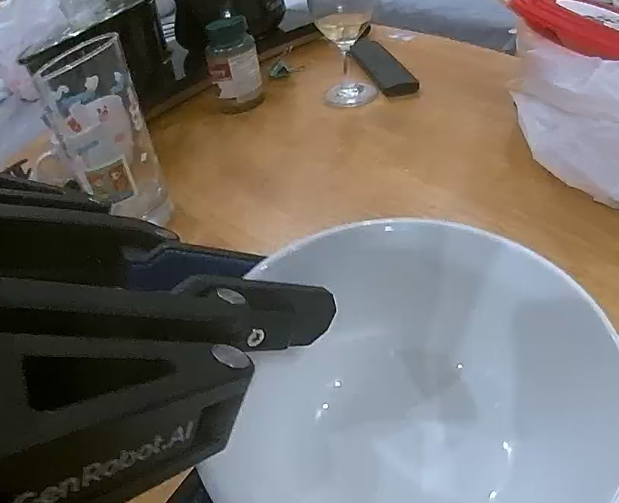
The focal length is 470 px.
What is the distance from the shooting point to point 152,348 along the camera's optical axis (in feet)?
0.234

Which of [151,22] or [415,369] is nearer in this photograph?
[415,369]

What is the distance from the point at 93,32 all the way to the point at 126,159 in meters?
0.198

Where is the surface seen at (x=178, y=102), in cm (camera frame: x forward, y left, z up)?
(50.3, 15.4, 17.3)

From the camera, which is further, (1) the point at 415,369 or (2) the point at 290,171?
(2) the point at 290,171

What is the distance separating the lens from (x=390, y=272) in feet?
0.508

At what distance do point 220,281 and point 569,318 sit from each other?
0.328 ft

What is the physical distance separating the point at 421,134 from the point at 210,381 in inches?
13.44

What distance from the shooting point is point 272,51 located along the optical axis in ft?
1.791

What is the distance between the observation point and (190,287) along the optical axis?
10.7cm

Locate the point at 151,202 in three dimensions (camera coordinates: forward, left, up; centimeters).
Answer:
(32.4, 11.5, 3.8)

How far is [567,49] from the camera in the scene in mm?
257

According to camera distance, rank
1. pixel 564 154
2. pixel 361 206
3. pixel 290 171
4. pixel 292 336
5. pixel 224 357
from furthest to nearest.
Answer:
1. pixel 290 171
2. pixel 361 206
3. pixel 564 154
4. pixel 292 336
5. pixel 224 357

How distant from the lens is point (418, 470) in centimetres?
13.0

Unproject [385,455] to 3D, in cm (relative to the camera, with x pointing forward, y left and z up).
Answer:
(13.4, -2.2, -6.3)

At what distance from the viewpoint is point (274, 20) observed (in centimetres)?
53.3

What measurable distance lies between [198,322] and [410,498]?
0.086m

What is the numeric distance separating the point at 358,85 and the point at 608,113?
262 millimetres

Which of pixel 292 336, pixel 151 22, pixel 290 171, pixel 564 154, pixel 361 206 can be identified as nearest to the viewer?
pixel 292 336

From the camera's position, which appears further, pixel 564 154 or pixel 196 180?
pixel 196 180

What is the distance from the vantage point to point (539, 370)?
129 millimetres

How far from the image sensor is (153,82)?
49.4 centimetres

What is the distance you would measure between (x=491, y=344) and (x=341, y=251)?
0.193 ft
